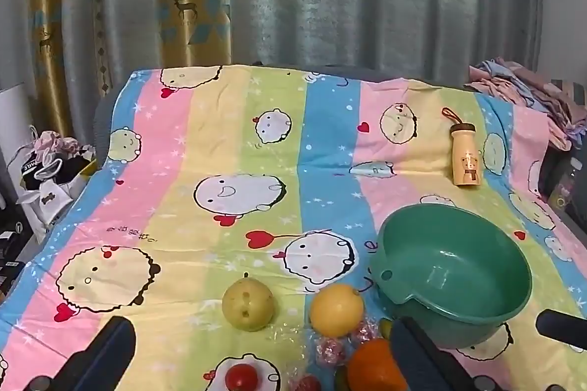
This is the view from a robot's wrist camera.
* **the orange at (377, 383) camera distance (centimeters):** 22
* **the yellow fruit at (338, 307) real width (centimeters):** 6
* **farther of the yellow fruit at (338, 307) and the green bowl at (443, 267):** green bowl
